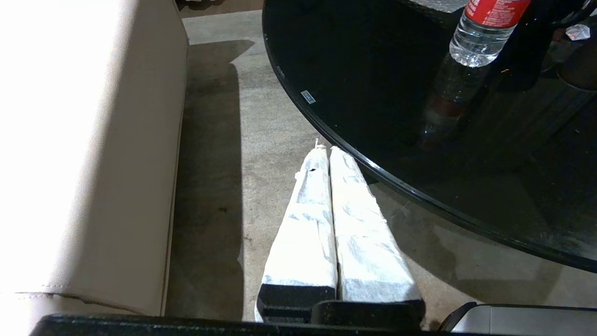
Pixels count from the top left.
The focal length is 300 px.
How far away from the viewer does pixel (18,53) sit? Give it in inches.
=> 18.7 in
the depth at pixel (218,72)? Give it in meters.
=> 1.096 m
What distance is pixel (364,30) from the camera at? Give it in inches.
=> 18.9 in
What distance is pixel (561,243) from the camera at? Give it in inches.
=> 11.2 in
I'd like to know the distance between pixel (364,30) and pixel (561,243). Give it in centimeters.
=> 38.1 cm
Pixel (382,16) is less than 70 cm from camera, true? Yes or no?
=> yes
